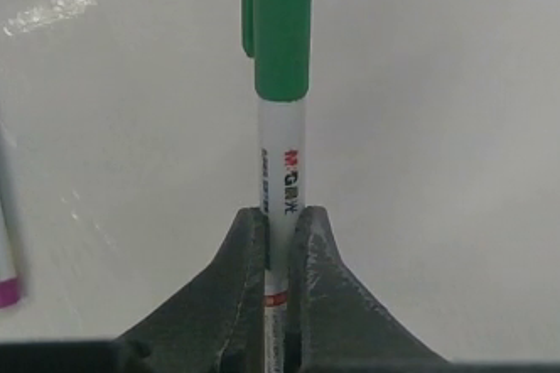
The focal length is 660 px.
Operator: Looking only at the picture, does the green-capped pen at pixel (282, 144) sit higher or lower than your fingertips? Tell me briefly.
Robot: The green-capped pen at pixel (282, 144) is higher in the picture.
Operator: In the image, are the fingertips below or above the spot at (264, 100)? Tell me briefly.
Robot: The fingertips appear below the spot at (264, 100) in the image.
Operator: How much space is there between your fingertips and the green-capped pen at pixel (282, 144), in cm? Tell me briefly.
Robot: I'd put it at 2.4 cm.
